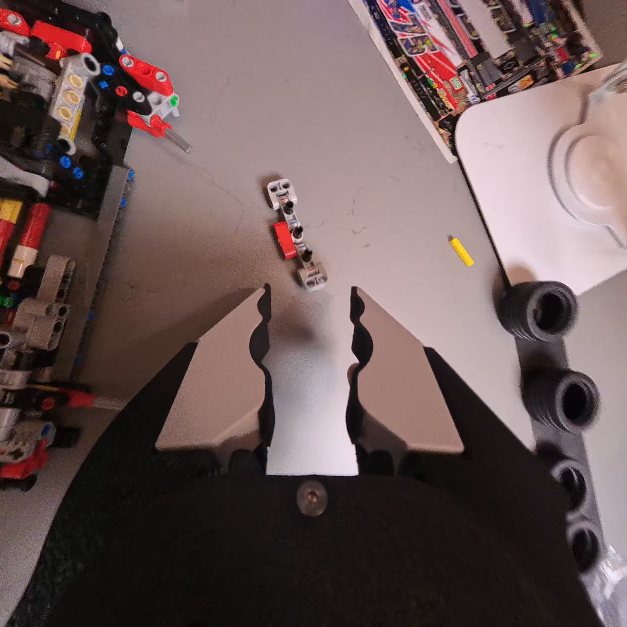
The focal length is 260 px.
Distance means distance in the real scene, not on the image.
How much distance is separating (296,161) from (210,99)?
64 mm

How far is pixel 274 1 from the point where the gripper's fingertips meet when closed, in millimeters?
201

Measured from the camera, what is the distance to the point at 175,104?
0.148 metres

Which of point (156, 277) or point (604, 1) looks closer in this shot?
point (156, 277)

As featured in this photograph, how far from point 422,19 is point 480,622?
322 mm

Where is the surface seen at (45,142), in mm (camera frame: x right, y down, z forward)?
(-106, -68, 104)

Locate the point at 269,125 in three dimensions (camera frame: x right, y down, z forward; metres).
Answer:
(-0.029, -0.124, 0.174)

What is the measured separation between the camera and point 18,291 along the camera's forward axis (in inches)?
4.89

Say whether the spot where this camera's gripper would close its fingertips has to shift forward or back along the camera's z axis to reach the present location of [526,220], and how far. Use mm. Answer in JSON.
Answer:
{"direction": "forward", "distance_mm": 55}

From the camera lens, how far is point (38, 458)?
12.5cm

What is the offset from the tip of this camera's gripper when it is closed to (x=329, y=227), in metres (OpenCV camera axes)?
(0.011, -0.044, 0.026)

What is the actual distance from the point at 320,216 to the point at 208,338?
0.119 metres

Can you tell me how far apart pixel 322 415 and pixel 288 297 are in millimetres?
79

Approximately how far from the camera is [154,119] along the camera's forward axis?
5.57 inches

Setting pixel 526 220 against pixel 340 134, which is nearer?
pixel 340 134

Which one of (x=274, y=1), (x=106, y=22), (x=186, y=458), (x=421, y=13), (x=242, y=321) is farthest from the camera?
(x=421, y=13)

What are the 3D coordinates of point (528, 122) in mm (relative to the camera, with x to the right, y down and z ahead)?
(174, -154, 213)

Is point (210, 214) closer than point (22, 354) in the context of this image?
No

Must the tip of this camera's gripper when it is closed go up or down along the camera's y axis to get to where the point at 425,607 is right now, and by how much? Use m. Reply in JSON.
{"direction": "down", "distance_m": 0.057}

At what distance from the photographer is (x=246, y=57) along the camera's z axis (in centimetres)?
17.3

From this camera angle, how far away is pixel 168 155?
160 mm

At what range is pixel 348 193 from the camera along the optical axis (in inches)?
7.20

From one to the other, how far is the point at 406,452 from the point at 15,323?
0.175 m

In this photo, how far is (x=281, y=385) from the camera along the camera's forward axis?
16.6 centimetres

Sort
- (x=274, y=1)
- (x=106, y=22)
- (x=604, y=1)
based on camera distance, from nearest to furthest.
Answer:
(x=106, y=22) < (x=274, y=1) < (x=604, y=1)

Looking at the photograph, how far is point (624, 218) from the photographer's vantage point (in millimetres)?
222

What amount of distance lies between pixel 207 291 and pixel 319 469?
0.133 metres
